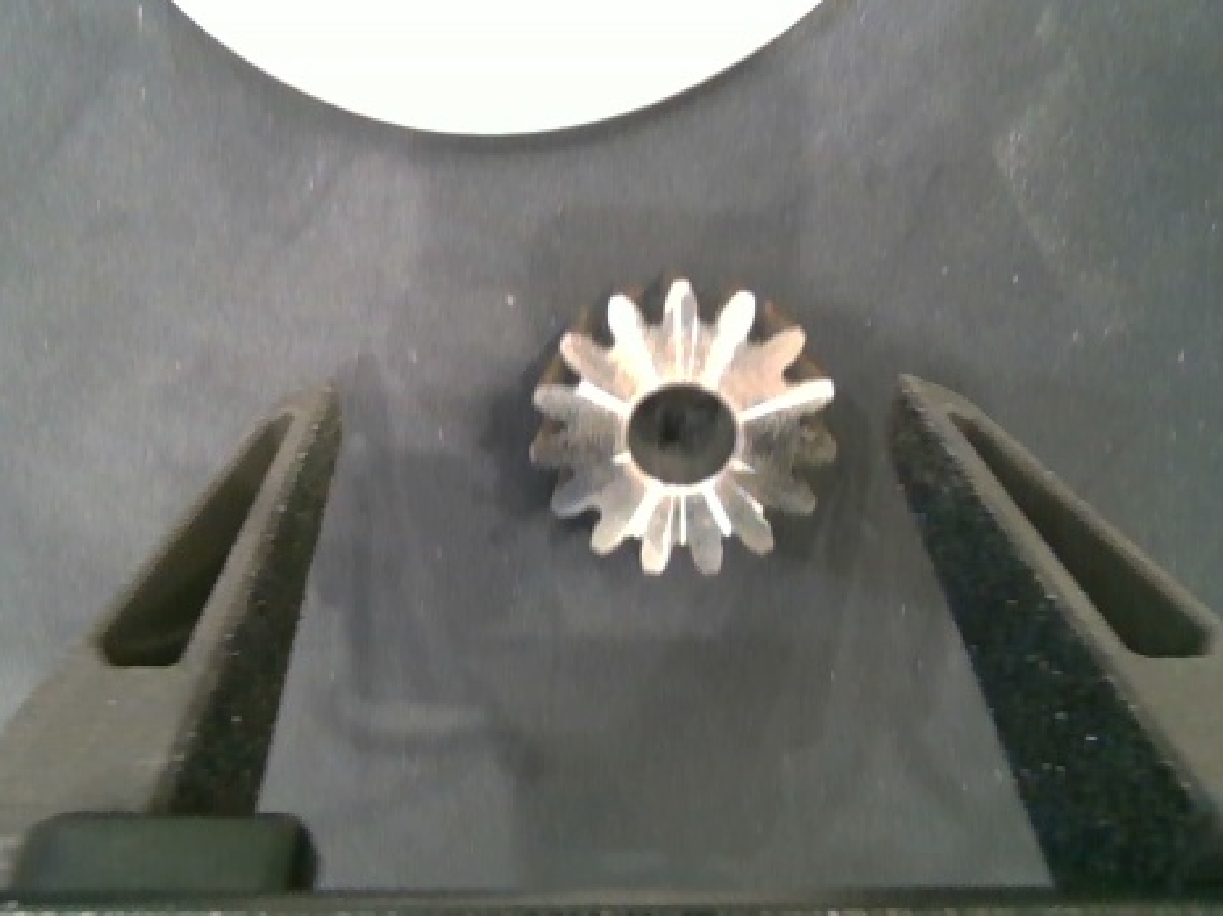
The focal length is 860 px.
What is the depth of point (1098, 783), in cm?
7.6
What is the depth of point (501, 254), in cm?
13.8
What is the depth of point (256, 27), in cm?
12.6
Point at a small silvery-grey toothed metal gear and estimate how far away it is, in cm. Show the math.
Location: (685, 430)
Endpoints: (545, 426), (824, 426)
Span in pixels = 824 - 545 = 279 px
True span ≈ 4.0 cm
Distance = focal length × true span / span in pixels = 860 × 4.0 / 279 = 12.3 cm
